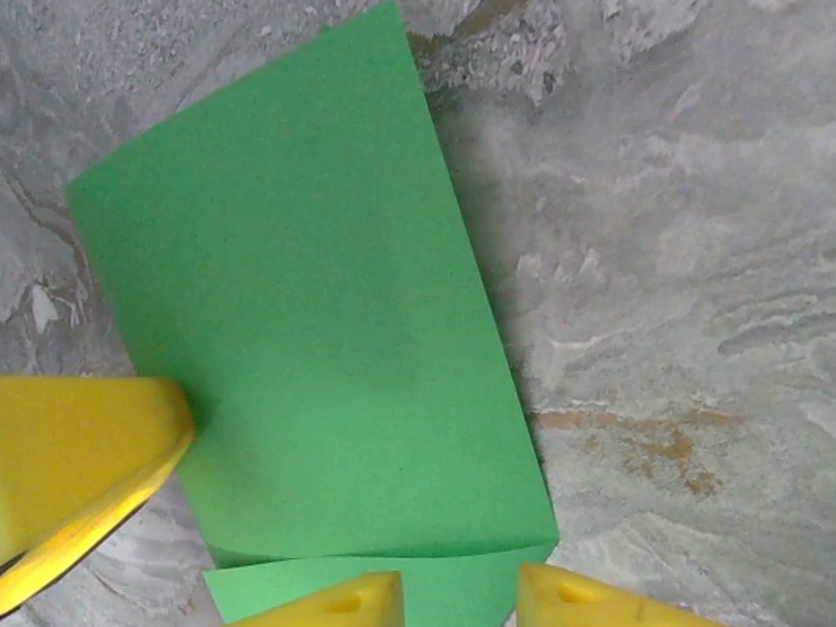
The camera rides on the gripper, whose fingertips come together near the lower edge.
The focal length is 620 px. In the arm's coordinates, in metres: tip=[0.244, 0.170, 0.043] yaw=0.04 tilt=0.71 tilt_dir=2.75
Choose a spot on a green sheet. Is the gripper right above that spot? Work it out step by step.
Green sheet: pixel (275, 239)
Spot straight below the gripper: (552, 532)
Error right in the image ≈ -0.053 m
Error up in the image ≈ 0.056 m
Image right, in the arm's axes = (cos(yaw), sin(yaw)) = (cos(0.04), sin(0.04)) = (0.999, 0.040)
Image up, in the arm's axes = (-sin(yaw), cos(yaw)) = (-0.040, 0.999)
Move = error right × image right + error up × image up = -0.053 × (0.999, 0.040) + 0.056 × (-0.040, 0.999) = (-0.055, 0.054) m
New position = tip + move = (0.244, 0.170) + (-0.055, 0.054) = (0.189, 0.224) m
Length of the move = √((-0.055)² + 0.054²) = 0.077 m
Lined up (within 0.02 m)? 0.077 ≥ 0.02, so no
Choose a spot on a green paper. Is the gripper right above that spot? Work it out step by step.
Green paper: pixel (454, 596)
Spot straight below the gripper: (552, 532)
Error right in the image ≈ -0.021 m
Error up in the image ≈ -0.018 m
Image right, in the arm's axes = (cos(yaw), sin(yaw)) = (cos(0.04), sin(0.04)) = (0.999, 0.040)
Image up, in the arm's axes = (-sin(yaw), cos(yaw)) = (-0.040, 0.999)
Move = error right × image right + error up × image up = -0.021 × (0.999, 0.040) + (-0.018) × (-0.040, 0.999) = (-0.020, -0.019) m
New position = tip + move = (0.244, 0.170) + (-0.020, -0.019) = (0.224, 0.151) m
Length of the move = √((-0.020)² + (-0.019)²) = 0.028 m
Lined up (within 0.02 m)? 0.028 ≥ 0.02, so no
